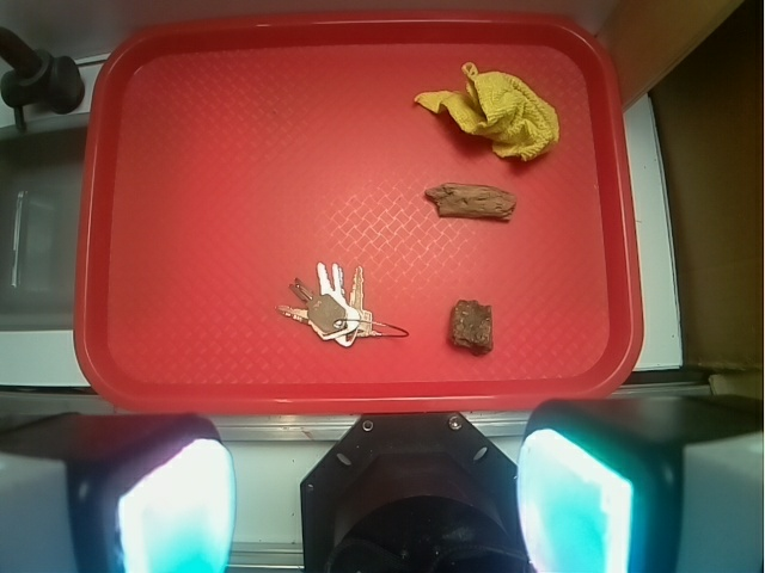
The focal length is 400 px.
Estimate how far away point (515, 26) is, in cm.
29.9
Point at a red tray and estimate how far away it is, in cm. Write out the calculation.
Location: (190, 382)
Endpoints: (81, 218), (631, 212)
Apparent span = √((631 − 81)² + (218 − 212)²) = 550 px
True span ≈ 41.4 cm
Depth = focal length × true span ÷ apparent span = 400 × 41.4 ÷ 550 = 30.1 cm
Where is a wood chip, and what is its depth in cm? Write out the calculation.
Location: (470, 201)
Endpoints: (426, 198), (516, 205)
Apparent span = √((516 − 426)² + (205 − 198)²) = 90 px
True span ≈ 6.7 cm
Depth = focal length × true span ÷ apparent span = 400 × 6.7 ÷ 90 = 29.8 cm
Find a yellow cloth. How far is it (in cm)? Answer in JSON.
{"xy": [503, 109], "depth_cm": 26.6}
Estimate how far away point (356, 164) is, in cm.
30.6
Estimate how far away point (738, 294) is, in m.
0.255
